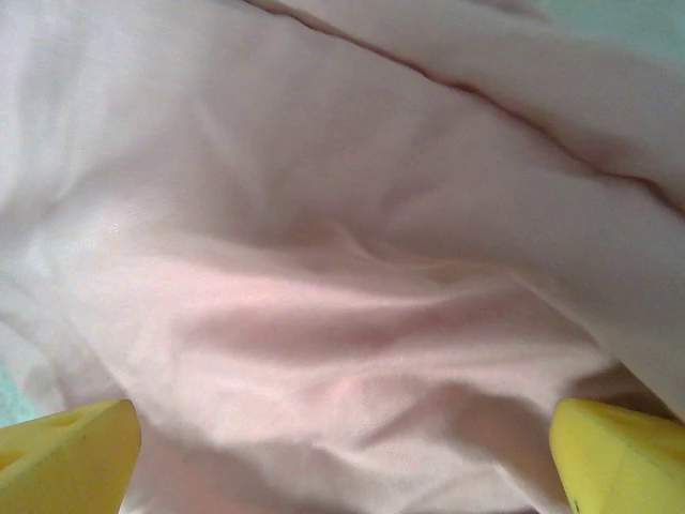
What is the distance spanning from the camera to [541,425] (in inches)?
4.07

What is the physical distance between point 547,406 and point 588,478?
22mm

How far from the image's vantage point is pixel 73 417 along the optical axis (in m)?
0.081

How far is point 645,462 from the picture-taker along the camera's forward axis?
6.6cm

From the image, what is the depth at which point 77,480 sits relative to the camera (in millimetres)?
74

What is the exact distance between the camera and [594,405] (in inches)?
3.32

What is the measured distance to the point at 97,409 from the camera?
0.275 feet

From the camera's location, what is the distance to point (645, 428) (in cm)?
7.5

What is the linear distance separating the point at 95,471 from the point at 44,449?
14 mm

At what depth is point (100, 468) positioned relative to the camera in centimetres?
8.0

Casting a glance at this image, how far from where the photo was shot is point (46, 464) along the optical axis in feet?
0.216

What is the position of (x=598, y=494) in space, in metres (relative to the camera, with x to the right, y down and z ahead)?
(0.048, 0.044, 0.078)

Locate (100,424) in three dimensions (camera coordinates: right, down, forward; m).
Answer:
(-0.047, 0.031, 0.080)

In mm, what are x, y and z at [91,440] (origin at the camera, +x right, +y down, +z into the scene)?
(-46, 33, 77)
